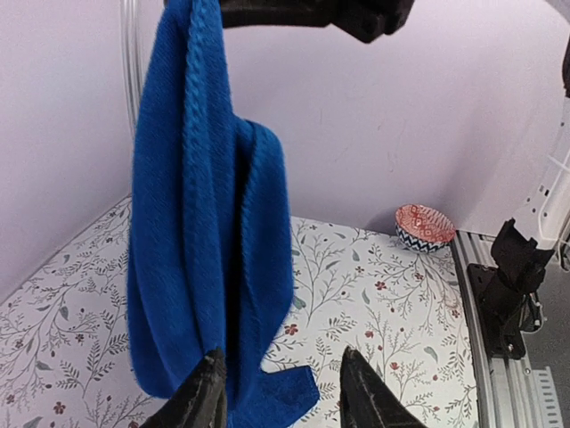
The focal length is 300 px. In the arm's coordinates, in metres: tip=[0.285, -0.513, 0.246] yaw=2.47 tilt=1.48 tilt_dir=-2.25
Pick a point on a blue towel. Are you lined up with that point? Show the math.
Blue towel: at (210, 281)
Spot straight below the gripper: below the image
Gap right in the image ≈ -0.029 m
Gap up in the image ≈ 0.032 m
Image right, in the arm's axes = (cos(yaw), sin(yaw)) = (cos(2.47), sin(2.47)) = (-0.783, 0.622)
Image up, in the arm's axes = (-sin(yaw), cos(yaw)) = (-0.622, -0.783)
Move = gap right * image right + gap up * image up = -0.029 * (-0.783, 0.622) + 0.032 * (-0.622, -0.783) = (0.003, -0.043) m
Target = tip + move = (0.285, -0.513) + (0.003, -0.043) = (0.288, -0.556) m
Distance to move = sqrt(0.003^2 + (-0.043)^2) = 0.043 m
Lined up (within 0.02 m)? 0.043 >= 0.02, so no
